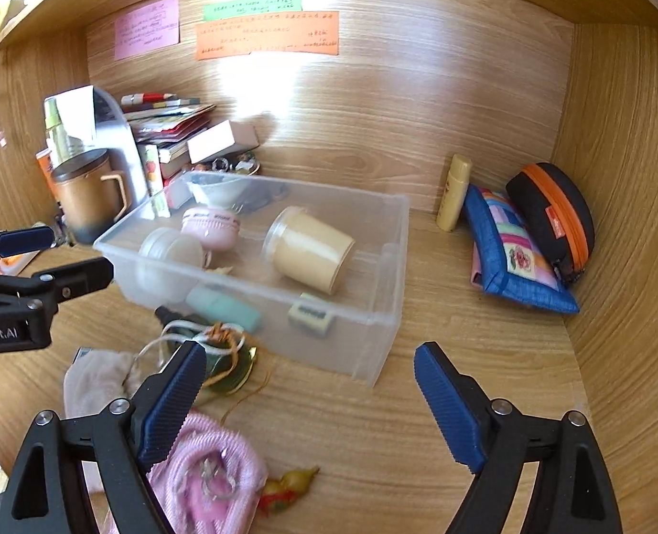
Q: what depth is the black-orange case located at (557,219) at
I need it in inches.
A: 8.9 inches
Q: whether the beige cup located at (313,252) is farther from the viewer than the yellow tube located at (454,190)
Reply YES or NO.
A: NO
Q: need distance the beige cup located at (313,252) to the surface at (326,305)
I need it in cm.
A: 8.1 centimeters
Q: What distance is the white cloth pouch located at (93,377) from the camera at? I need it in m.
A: 0.124 meters
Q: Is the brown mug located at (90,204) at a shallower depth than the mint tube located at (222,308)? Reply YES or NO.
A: NO
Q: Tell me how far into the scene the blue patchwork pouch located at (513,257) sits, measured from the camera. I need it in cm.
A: 24.5 centimeters
